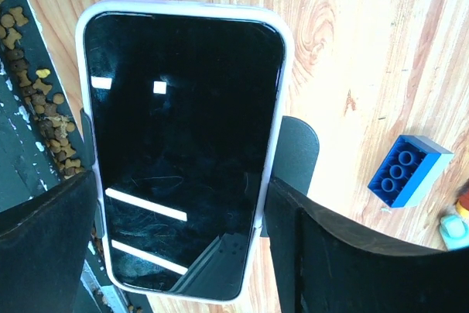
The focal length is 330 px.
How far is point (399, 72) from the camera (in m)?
0.265
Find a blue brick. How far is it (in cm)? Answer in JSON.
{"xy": [418, 159], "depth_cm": 30.0}
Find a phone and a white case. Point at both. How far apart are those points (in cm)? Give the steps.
Phone: pixel (185, 61), depth ~ 11.2 cm
White case: pixel (135, 5), depth ~ 10.7 cm
Offset in the image plane ~ 2.3 cm
Depth offset = 11.2 - 10.7 = 0.5 cm
Distance = sqrt(offset in the image plane**2 + depth offset**2) = sqrt(2.3**2 + 0.5**2) = 2.4 cm
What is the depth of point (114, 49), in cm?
11.5
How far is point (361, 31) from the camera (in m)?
0.230
